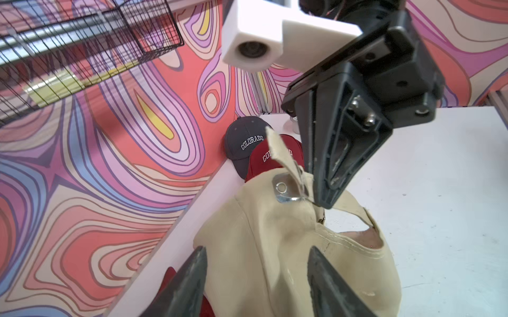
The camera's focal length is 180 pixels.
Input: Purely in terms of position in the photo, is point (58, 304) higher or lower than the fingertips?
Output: Point (58, 304) is lower in the photo.
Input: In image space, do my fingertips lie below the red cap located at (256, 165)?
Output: Yes.
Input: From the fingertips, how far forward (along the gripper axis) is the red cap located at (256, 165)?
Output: Estimated 352 millimetres.
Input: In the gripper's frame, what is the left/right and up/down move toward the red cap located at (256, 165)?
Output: Go 5 millimetres to the right and 149 millimetres down.
